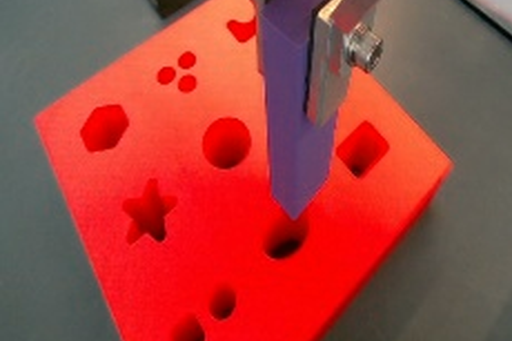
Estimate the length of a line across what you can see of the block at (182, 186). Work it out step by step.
True size ≈ 23.9 cm
Opposite edges: (69, 94), (339, 313)
Apparent size = sqrt((339 - 69)^2 + (313 - 94)^2) = 348 px
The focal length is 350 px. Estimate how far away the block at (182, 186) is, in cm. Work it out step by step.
Distance from the camera = focal length * true size / apparent size = 350 * 23.9 / 348 = 24.0 cm
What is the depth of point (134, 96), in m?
0.28
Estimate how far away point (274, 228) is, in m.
0.25
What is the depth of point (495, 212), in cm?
29.1
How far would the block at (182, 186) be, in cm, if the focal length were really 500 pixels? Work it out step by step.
Distance from the camera = focal length * true size / apparent size = 500 * 23.9 / 348 = 34.3 cm
